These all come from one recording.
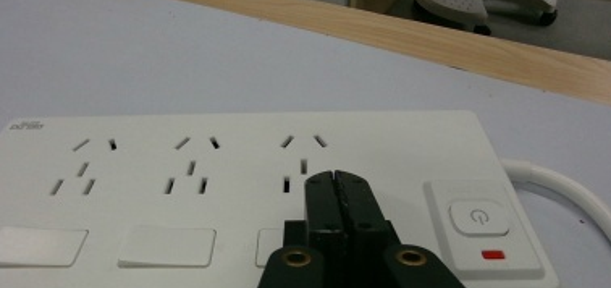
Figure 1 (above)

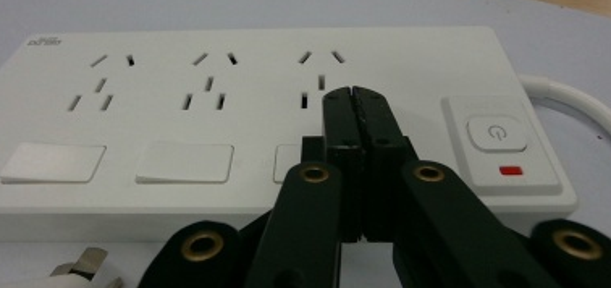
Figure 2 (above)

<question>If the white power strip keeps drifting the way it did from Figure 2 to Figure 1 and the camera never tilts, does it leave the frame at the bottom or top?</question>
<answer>Bottom</answer>
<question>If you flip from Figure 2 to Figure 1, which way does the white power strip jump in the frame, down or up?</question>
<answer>Down</answer>
